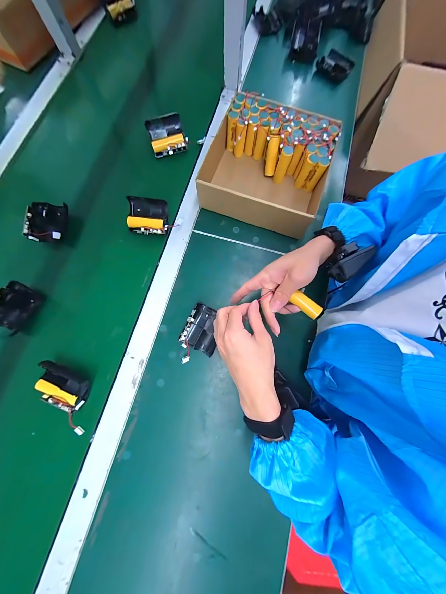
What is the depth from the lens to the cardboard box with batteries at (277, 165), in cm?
41.9
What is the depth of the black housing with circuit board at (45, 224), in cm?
40.4
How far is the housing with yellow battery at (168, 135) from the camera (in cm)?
45.3
